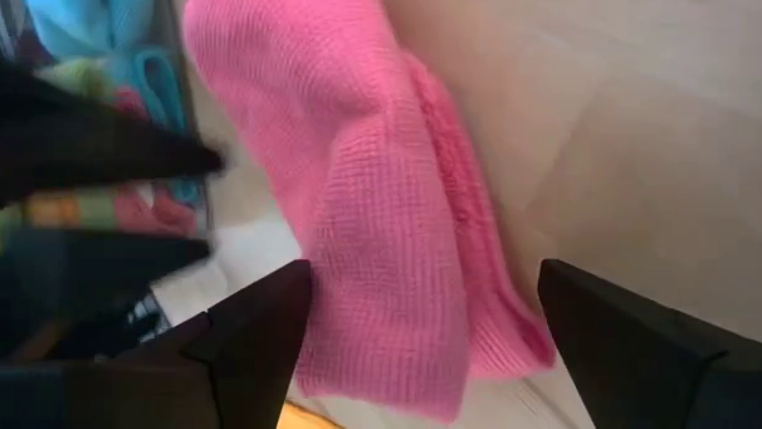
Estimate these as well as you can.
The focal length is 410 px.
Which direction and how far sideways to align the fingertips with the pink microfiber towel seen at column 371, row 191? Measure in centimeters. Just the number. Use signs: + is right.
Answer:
-1.6
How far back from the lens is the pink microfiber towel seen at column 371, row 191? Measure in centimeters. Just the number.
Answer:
9.8
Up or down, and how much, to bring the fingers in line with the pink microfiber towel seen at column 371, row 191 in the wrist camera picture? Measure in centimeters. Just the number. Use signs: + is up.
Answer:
2.4
